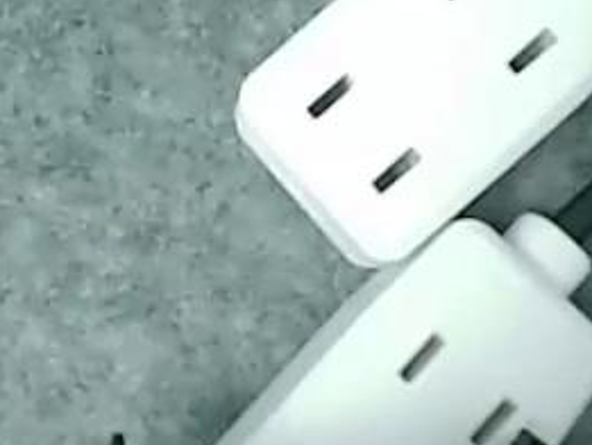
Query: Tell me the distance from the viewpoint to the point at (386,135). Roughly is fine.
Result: 0.13 meters
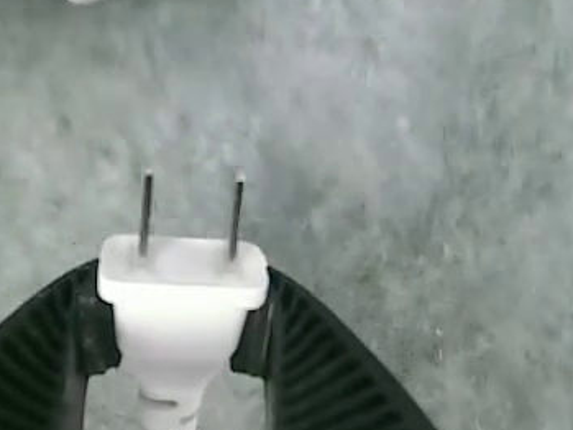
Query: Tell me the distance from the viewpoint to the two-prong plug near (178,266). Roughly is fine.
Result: 0.13 meters
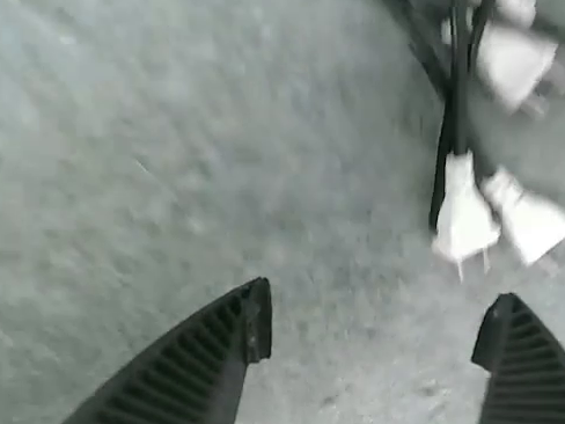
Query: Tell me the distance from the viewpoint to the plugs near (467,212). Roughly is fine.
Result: 0.20 meters
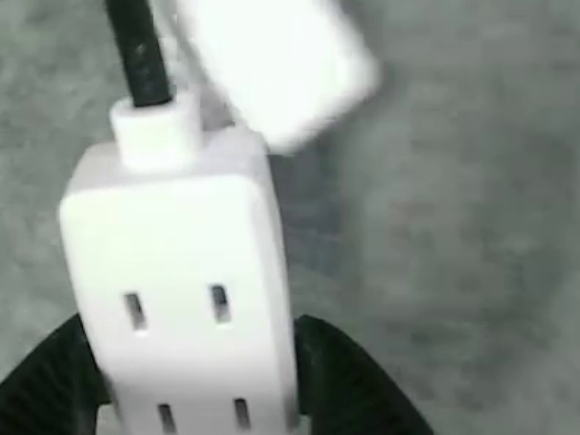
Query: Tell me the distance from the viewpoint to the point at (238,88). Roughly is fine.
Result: 0.12 meters
